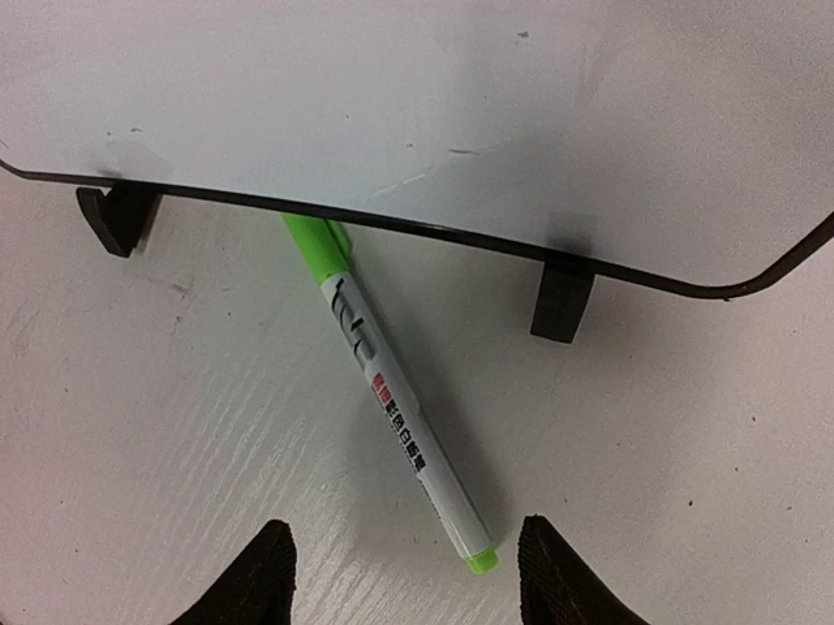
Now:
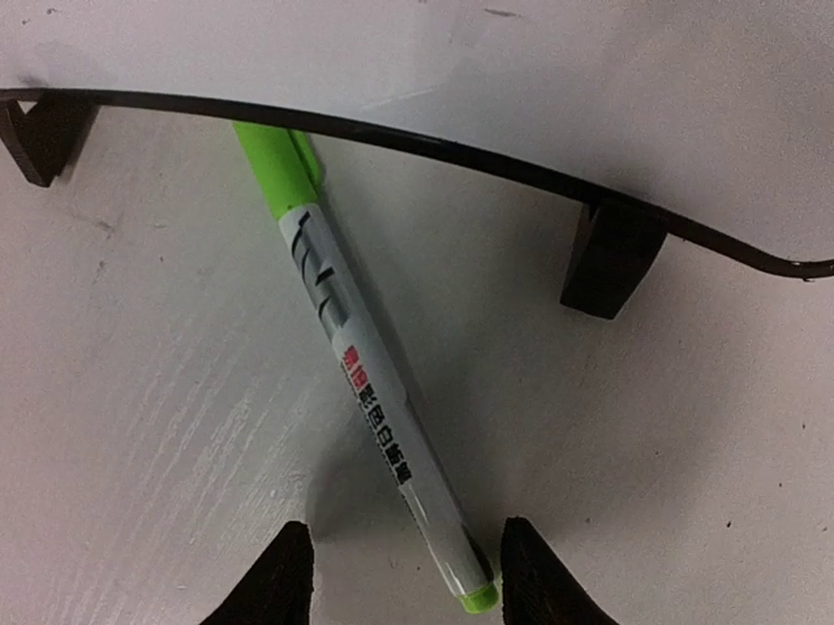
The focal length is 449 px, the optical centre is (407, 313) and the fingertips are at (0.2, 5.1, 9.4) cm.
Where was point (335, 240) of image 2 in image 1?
[363, 297]
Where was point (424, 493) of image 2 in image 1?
[436, 478]
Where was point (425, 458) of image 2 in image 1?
[435, 452]
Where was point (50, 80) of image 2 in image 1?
[122, 172]
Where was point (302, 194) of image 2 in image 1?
[338, 265]
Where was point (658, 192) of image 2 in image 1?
[593, 247]
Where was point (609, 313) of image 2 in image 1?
[567, 338]
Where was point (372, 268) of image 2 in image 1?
[390, 317]
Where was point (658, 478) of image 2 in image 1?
[623, 464]
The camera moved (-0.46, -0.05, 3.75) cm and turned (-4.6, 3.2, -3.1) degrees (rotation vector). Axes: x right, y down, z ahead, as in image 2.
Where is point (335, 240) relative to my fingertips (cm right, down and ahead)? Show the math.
In image 1: (363, 297)
Lens distortion: too large to triangulate
Depth by eye ≈ 10.3 cm
Right of the camera = (x - centre x) × depth / focal length = (335 - 407) × 10.3 / 449 = -1.7 cm
Down from the camera = (y - centre y) × depth / focal length = (240 - 313) × 10.3 / 449 = -1.7 cm
Offset = (right, down, depth) - fingertips = (-1.7, -1.7, 10.3) - (0.2, 5.1, 9.4) = (-1.9, -6.8, 0.9) cm
Would closing now pinch that exact spot? no
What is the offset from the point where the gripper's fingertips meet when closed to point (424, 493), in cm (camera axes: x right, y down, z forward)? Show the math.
In image 1: (436, 478)
Lens distortion: small
Corrected for the turn = (436, 478) rotated by (4.6, -3.2, 3.1) degrees = (403, 439)
Disparity in y = 439 - 493 = -54 px
Pixels from centre = 439 - 313 = 126 px
Depth = (focal length × move down - pixels from centre × move ahead) / disparity = (449 × (-0.05) - 126 × 3.75) / (-54) = (-22.45 - 472.5) / (-54) = -494.95 / (-54) = 9.2 cm
Right of the camera ≈ 0.4 cm
Down from the camera ≈ 3.9 cm
Offset = (right, down, depth) - fingertips = (0.4, 3.9, 9.2) - (0.2, 5.1, 9.4) = (0.2, -1.2, -0.2) cm
Would closing now pinch that exact spot? maybe
